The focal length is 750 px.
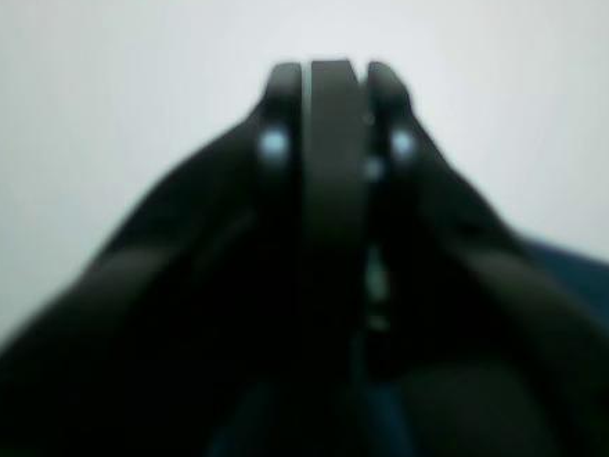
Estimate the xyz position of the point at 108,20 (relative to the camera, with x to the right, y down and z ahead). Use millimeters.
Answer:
(-53, -57, 201)

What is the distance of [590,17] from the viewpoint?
7.61 inches

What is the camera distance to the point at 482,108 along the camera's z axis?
0.19m

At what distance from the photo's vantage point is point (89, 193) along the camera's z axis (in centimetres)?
18.5

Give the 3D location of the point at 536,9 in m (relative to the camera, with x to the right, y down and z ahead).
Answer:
(0.062, -0.059, 0.195)

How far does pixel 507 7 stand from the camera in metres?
0.20

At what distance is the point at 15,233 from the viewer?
7.20 inches

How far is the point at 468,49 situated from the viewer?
192 mm

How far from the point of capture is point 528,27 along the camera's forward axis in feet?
0.64

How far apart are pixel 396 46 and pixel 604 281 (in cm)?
7.7

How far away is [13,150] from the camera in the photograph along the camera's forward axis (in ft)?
0.62

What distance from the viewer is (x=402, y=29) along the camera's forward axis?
195 mm

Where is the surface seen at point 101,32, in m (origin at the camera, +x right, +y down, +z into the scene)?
(-0.055, -0.053, 0.200)
